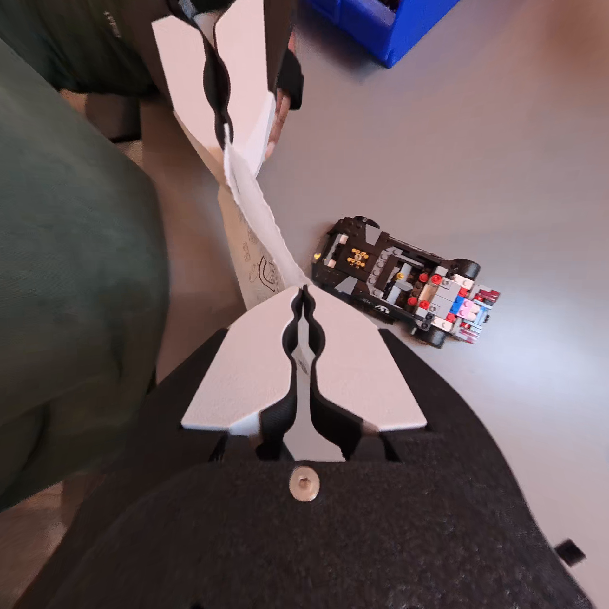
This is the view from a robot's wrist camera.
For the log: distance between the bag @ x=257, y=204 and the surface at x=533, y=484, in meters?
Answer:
0.317
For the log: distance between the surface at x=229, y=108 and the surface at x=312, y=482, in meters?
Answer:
0.179
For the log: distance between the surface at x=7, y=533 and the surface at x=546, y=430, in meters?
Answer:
2.058
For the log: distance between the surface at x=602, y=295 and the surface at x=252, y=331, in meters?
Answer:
0.306
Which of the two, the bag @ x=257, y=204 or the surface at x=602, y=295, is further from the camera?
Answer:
surface at x=602, y=295
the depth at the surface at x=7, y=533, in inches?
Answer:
46.0
